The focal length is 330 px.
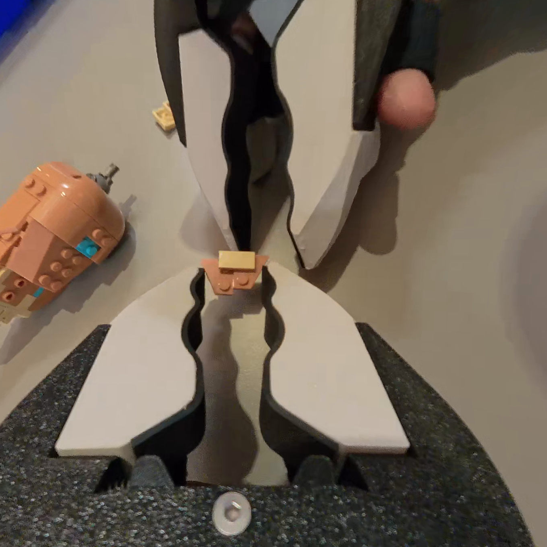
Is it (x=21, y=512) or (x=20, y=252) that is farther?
(x=20, y=252)

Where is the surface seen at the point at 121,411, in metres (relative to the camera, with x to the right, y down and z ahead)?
(-0.033, 0.030, 0.064)

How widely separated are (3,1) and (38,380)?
0.943 feet

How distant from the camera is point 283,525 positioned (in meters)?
0.047

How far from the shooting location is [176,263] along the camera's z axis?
0.174 meters

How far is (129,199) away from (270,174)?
0.085 metres

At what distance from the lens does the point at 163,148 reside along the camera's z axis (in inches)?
7.91

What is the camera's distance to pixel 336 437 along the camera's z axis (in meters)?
0.065

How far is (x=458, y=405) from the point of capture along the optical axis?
0.477 ft

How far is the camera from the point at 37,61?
0.771 ft

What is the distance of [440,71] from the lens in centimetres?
21.0

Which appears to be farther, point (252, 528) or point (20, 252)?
point (20, 252)

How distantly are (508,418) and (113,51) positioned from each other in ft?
1.048

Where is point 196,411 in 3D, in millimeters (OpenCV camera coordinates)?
(-17, 30, 68)

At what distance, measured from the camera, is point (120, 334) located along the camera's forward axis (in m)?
0.085

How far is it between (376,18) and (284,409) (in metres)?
0.107

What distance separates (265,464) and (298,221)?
10.4cm

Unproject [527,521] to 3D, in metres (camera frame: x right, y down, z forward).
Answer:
(0.094, 0.094, 0.130)

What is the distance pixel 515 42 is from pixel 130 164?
0.773 feet

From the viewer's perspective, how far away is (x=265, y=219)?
181mm
